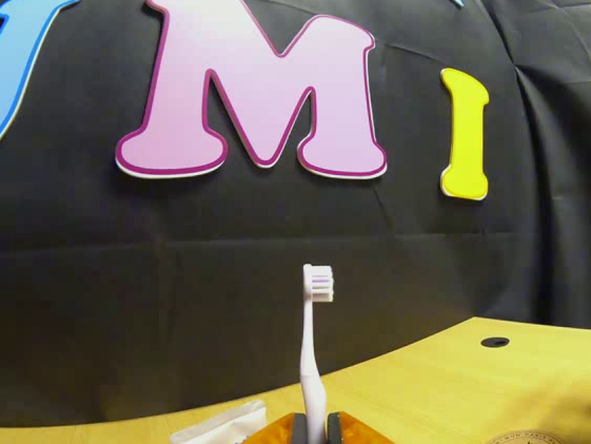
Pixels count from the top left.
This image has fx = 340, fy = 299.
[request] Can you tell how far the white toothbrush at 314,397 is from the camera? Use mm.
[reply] 127 millimetres from the camera.
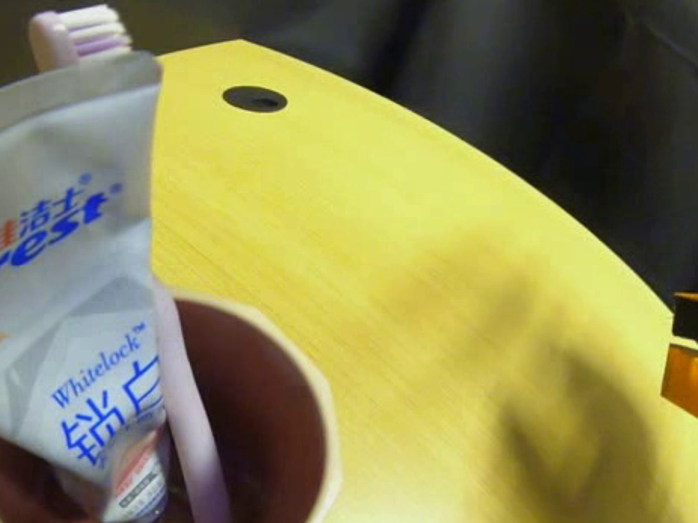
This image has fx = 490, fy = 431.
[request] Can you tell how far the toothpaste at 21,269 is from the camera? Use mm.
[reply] 47 millimetres from the camera.
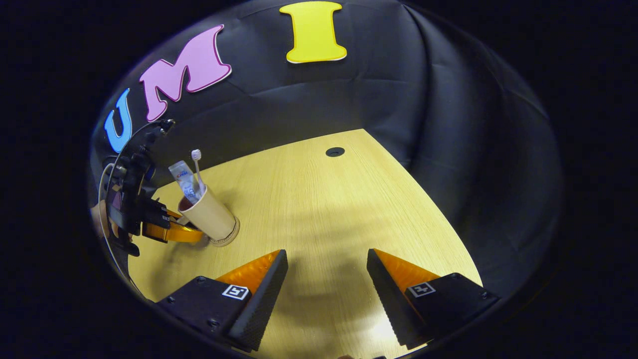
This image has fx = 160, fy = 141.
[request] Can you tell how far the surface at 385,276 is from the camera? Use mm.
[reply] 92 millimetres from the camera.
